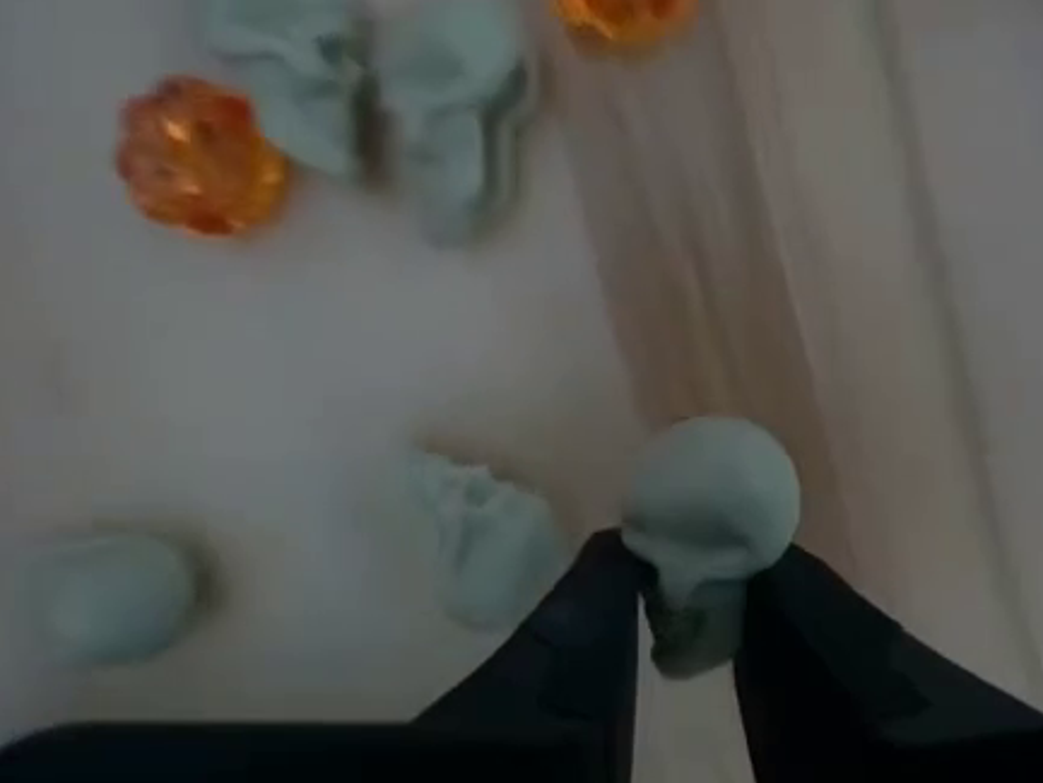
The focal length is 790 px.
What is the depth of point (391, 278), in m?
0.130
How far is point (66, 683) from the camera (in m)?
0.146
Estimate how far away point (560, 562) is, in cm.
13.4
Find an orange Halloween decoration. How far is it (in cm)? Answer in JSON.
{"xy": [198, 165], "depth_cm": 12.3}
